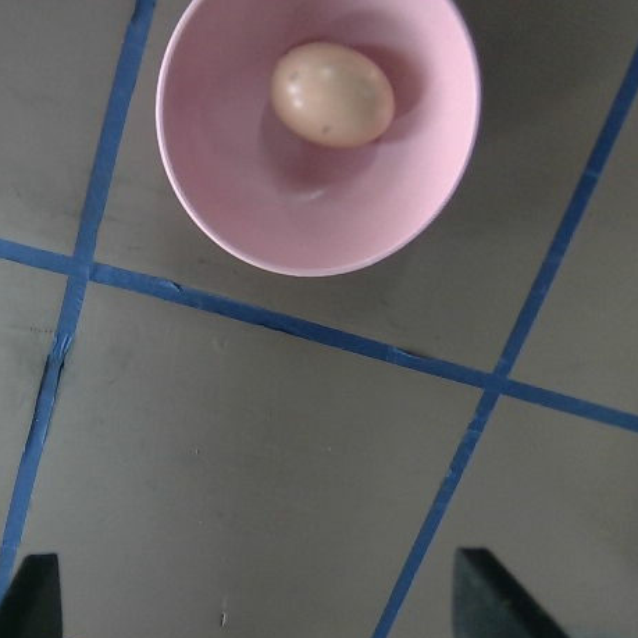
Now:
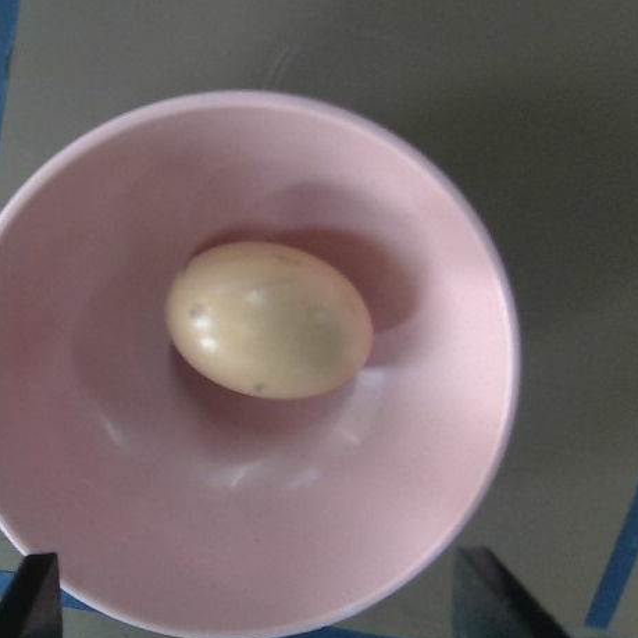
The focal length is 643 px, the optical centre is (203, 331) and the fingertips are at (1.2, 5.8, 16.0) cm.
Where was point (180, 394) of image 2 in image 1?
[263, 153]
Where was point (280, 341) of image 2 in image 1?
[340, 98]
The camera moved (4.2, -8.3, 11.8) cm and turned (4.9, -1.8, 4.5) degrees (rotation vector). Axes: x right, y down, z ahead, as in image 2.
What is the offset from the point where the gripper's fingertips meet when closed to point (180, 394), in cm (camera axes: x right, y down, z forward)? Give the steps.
Match in image 1: (263, 153)
Lens distortion: small
With the camera's turn undone = (263, 153) rotated by (-4.9, 1.8, -4.5) degrees = (270, 206)
Parallax in y = 206 - 394 = -188 px
Pixels from centre = 206 - 331 = -125 px
Depth = (focal length × move down - pixels from centre × move ahead) / parallax = (643 × (-8.3) - (-125) × 11.8) / (-188) = (-5336.9 - (-1475)) / (-188) = -3861.9 / (-188) = 20.5 cm
Right of the camera = (x - centre x) × depth / focal length = (180 - 203) × 20.5 / 643 = -0.7 cm
Down from the camera = (y - centre y) × depth / focal length = (394 - 331) × 20.5 / 643 = 2.0 cm
From the fingertips = (right, down, depth) - fingertips = (-0.7, 2.0, 20.5) - (1.2, 5.8, 16.0) = (-1.9, -3.8, 4.5) cm
Between the fingers? no
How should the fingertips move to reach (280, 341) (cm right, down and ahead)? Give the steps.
Match in image 1: (340, 98)
Lens distortion: small
With the camera's turn undone = (340, 98) rotated by (-4.9, 1.8, -4.5) degrees = (341, 147)
Parallax in y = 147 - 341 = -194 px
Pixels from centre = 147 - 331 = -184 px
Depth = (focal length × move down - pixels from centre × move ahead) / parallax = (643 × (-8.3) - (-184) × 11.8) / (-194) = (-5336.9 - (-2171.2)) / (-194) = -3165.7 / (-194) = 16.3 cm
Right of the camera = (x - centre x) × depth / focal length = (280 - 203) × 16.3 / 643 = 2.0 cm
Down from the camera = (y - centre y) × depth / focal length = (341 - 331) × 16.3 / 643 = 0.3 cm
From the fingertips = (right, down, depth) - fingertips = (2.0, 0.3, 16.3) - (1.2, 5.8, 16.0) = (0.8, -5.5, 0.3) cm
Between the fingers? no
